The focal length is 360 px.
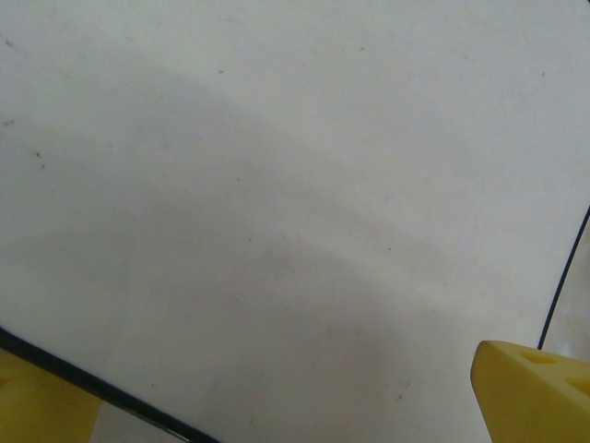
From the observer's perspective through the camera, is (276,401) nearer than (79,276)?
No

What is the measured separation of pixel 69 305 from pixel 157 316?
0.022 m

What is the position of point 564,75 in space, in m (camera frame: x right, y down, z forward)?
(0.151, -0.082, 0.197)

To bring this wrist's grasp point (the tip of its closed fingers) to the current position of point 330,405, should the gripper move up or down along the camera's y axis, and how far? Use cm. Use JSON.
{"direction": "down", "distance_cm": 2.8}

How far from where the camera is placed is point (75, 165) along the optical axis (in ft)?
0.308

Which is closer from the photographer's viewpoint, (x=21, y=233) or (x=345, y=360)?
(x=21, y=233)

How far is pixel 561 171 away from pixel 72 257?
0.229 m

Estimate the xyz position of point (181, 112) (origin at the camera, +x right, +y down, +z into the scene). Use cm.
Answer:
(-3.2, -3.3, 10.6)

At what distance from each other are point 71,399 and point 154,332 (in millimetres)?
25

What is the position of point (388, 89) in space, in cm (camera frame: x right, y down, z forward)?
(3.9, -5.3, 14.1)

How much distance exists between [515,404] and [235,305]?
0.075 metres

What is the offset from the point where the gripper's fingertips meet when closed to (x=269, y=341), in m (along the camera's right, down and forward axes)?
(-0.007, 0.003, 0.022)

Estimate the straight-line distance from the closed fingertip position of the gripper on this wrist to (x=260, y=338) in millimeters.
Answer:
23

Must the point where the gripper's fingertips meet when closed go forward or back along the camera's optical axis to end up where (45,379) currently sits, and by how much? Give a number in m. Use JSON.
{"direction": "back", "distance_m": 0.022}

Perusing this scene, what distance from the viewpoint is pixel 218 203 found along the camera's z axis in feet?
0.362

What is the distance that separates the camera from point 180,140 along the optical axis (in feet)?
0.347

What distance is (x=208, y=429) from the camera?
0.106 m

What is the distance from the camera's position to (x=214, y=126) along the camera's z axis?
11.1cm

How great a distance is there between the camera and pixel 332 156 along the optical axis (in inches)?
5.07

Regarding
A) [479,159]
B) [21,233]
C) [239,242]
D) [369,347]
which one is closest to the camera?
[21,233]

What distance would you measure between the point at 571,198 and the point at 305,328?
17.3cm

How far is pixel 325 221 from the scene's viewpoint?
0.127 metres

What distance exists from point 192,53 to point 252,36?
2.1 cm

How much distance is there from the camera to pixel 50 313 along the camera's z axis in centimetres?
9.0

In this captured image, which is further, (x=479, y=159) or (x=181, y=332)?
(x=479, y=159)

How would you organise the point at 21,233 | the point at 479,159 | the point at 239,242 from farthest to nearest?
the point at 479,159, the point at 239,242, the point at 21,233

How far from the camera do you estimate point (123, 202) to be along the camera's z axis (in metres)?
0.099
